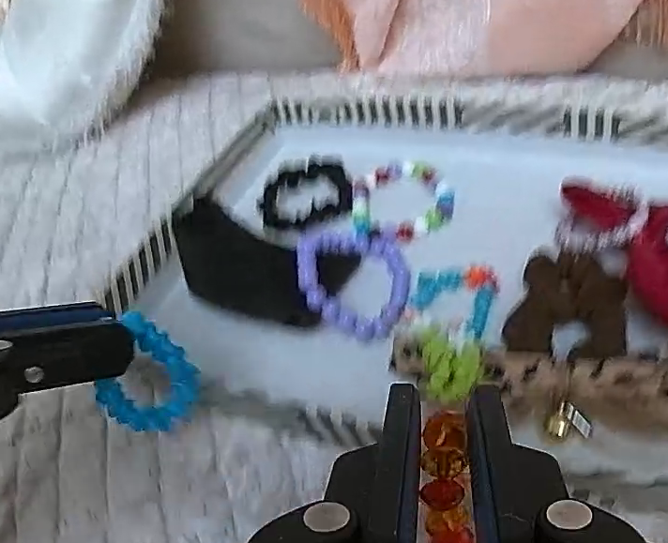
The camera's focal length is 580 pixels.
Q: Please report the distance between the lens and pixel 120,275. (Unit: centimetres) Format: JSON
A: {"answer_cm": 32.0}
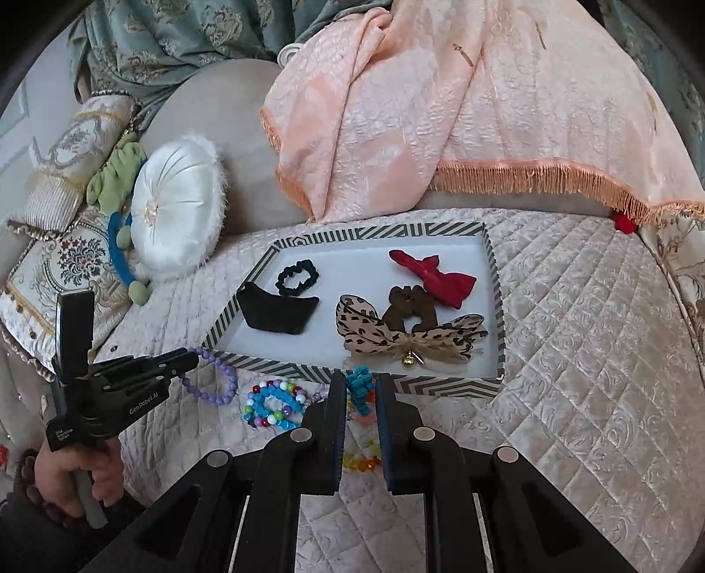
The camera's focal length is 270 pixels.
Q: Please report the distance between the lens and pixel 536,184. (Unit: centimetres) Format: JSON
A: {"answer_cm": 32.6}
